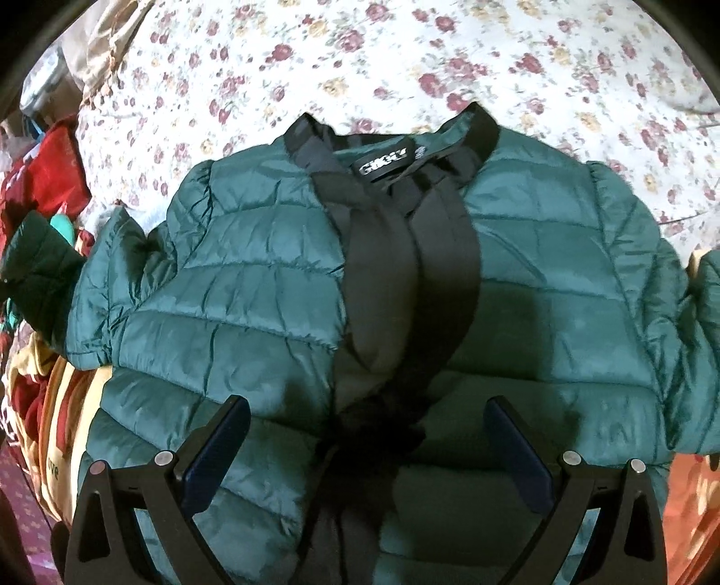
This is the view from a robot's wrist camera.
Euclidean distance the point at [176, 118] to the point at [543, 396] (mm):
507
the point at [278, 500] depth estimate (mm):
111
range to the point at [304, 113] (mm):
188
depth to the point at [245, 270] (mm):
185
